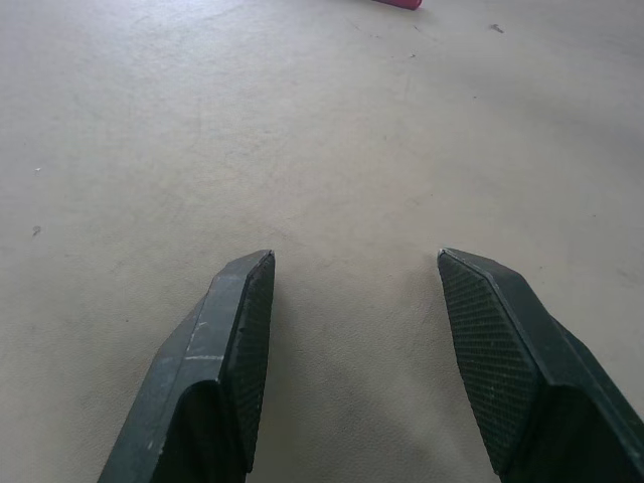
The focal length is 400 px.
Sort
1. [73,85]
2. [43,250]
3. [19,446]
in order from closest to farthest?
[19,446] < [43,250] < [73,85]

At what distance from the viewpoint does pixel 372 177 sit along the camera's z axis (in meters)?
0.134

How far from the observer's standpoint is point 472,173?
0.127m

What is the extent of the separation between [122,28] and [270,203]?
0.372 feet

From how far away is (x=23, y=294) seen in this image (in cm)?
10.4

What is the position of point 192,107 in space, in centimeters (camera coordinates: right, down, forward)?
(-4.7, -5.1, 14.5)

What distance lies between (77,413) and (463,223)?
11.2 cm

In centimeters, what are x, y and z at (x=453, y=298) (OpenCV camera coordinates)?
(3.2, 1.3, 9.7)

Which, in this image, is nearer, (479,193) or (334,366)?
(334,366)

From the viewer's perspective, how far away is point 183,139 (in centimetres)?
13.6

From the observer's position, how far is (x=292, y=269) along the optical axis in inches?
4.44

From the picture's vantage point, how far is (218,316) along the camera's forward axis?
69 mm

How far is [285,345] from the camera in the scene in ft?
0.320

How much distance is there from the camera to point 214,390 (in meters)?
0.060

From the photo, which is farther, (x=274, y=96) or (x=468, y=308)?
(x=274, y=96)

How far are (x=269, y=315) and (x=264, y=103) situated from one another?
0.299ft

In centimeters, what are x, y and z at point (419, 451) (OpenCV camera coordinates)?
(2.1, 4.4, 8.4)

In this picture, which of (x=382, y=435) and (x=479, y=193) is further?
(x=479, y=193)

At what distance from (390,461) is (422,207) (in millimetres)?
75

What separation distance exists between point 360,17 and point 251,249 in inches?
4.93

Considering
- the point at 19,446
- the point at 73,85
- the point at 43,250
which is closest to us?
the point at 19,446

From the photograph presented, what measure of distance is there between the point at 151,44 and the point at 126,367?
13.5 centimetres

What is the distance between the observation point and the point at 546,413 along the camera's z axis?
0.060 meters
